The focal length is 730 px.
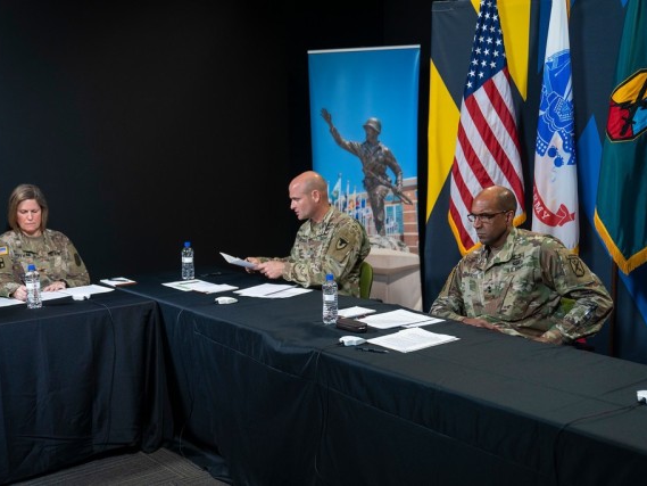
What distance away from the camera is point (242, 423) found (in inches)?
115

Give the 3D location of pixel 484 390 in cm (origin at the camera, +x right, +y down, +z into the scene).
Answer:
(44, 41, 200)

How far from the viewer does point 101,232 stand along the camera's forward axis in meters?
4.88

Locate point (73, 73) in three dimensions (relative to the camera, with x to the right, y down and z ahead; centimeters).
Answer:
(-161, -109, 469)

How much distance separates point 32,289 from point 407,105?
9.76ft

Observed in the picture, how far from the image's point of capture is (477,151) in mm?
4561

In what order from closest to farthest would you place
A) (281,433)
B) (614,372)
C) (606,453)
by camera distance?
(606,453) → (614,372) → (281,433)

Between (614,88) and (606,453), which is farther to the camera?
(614,88)

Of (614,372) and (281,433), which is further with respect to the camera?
(281,433)

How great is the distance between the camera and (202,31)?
530cm

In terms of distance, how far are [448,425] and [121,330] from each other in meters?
1.89

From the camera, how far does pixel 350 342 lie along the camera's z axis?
8.33 ft

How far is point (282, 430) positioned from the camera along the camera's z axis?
2.68 meters

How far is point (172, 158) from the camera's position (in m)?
5.20

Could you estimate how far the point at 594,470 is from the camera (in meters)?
1.66

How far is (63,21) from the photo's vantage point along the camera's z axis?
462 cm

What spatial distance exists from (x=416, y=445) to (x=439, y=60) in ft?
11.5

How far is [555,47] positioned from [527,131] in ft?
1.99

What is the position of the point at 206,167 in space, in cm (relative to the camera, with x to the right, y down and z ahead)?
(-87, -56, 540)

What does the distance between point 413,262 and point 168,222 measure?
5.88 ft

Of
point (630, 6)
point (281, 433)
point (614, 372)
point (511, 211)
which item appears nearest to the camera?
point (614, 372)

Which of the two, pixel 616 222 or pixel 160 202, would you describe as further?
pixel 160 202

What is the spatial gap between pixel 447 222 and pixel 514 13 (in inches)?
56.7
